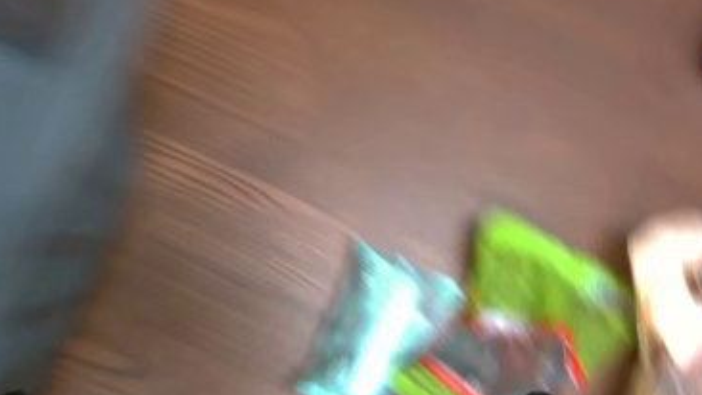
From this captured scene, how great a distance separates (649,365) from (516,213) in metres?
0.138

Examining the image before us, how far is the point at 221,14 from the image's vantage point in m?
0.490

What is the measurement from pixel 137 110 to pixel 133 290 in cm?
13.9

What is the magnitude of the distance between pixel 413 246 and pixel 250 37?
0.682ft

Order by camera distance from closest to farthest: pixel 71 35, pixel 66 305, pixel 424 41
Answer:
1. pixel 66 305
2. pixel 71 35
3. pixel 424 41

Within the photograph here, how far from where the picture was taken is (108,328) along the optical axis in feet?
1.447

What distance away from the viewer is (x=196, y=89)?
478 mm

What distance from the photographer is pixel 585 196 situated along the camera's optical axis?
1.689ft

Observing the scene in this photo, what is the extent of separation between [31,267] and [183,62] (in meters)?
0.194

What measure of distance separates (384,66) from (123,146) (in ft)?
0.703

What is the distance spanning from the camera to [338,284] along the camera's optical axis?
0.474m

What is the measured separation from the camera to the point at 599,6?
541mm

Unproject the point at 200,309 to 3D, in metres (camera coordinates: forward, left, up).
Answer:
(0.454, 0.113, -0.084)

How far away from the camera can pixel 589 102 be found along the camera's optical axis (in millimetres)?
527

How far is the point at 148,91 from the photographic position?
0.471 m

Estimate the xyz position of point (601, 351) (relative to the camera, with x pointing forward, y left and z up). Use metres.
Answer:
(0.474, -0.179, -0.112)

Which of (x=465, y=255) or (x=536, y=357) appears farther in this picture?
(x=465, y=255)

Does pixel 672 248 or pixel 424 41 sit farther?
pixel 424 41

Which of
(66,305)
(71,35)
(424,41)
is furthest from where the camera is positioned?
(424,41)

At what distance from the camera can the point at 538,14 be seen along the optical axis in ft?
1.745

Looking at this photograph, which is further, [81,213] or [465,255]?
[465,255]

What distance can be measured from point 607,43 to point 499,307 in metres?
0.240

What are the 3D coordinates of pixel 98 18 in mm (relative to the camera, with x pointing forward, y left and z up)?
(473, 200, 143)
